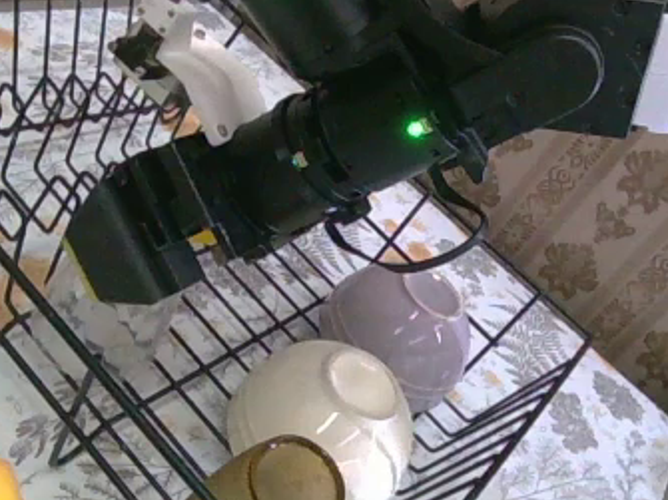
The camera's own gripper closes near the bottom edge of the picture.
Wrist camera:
1. What's the lateral misalignment of the cream bowl at [326, 391] relative to the jaws? Answer in a sentence.
The left-right offset of the cream bowl at [326, 391] with respect to the end effector is 3.9 centimeters to the left.
2. How far must the jaws travel forward to reach the level of the cream bowl at [326, 391]? Answer in a sentence.
The approach depth from the fingertips to the cream bowl at [326, 391] is about 27.3 centimeters.
3. does the lavender bowl at [405, 317] fall within 100 centimeters of gripper tips
yes
